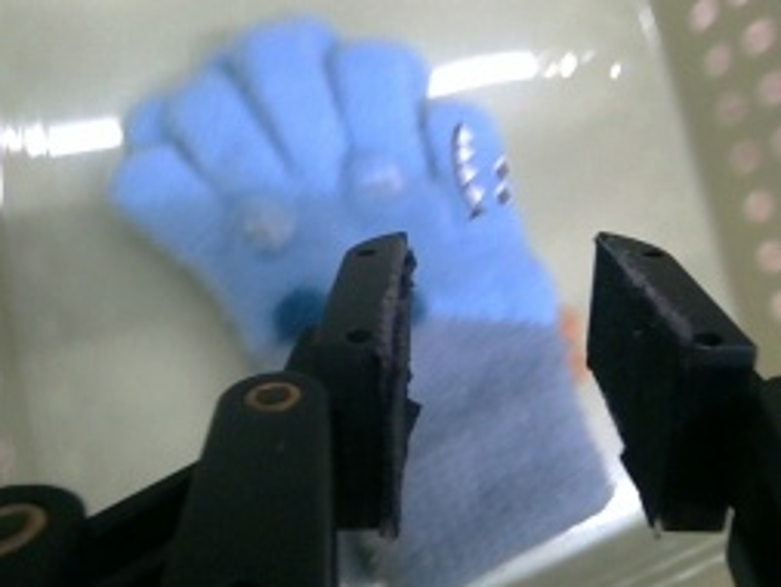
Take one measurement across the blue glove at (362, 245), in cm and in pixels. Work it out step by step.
Actual size: about 13.3 cm
Opposite edges: (226, 53), (561, 527)
Size in the image = sqrt((561 - 226)^2 + (527 - 53)^2) = 580 px
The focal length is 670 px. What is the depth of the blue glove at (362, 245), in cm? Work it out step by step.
Distance from the camera = focal length * actual size / size in the image = 670 * 13.3 / 580 = 15.4 cm
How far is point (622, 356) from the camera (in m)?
0.09
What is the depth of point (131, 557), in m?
0.06
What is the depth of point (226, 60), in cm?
16.1
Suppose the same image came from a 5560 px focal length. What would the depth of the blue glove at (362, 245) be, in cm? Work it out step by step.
Distance from the camera = focal length * actual size / size in the image = 5560 * 13.3 / 580 = 127.5 cm
